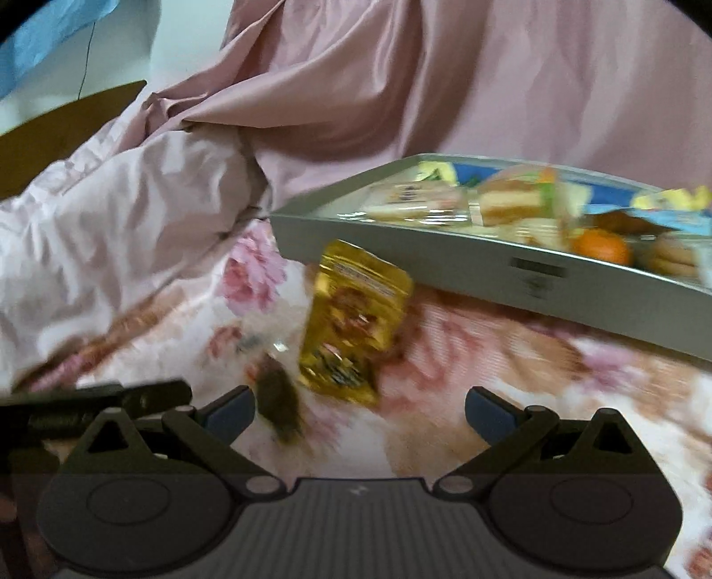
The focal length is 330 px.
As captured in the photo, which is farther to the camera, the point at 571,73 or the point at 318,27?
the point at 318,27

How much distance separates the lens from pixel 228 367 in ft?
0.799

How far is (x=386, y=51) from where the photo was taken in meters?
0.315

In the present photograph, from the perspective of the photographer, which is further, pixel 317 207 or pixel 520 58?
pixel 520 58

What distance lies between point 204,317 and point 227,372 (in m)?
0.080

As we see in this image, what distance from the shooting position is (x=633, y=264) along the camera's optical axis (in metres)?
0.135

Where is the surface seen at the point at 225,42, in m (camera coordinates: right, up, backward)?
(-0.210, 0.416, -0.355)

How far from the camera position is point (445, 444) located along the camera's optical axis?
167 millimetres

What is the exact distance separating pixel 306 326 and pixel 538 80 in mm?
442

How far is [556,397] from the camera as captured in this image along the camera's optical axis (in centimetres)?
16.3

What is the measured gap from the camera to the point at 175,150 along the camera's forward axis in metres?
0.305

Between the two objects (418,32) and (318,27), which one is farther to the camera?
(318,27)

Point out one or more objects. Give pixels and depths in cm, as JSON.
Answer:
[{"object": "gray box", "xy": [445, 261], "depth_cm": 15.8}, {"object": "gold packet", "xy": [354, 319], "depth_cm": 19.2}]

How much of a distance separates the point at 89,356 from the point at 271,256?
0.743 feet

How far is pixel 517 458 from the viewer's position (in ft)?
0.203

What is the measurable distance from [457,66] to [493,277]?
40.5cm

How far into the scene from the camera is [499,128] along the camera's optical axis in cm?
39.1

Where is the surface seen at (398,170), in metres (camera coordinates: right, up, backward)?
(0.043, 0.158, -0.352)
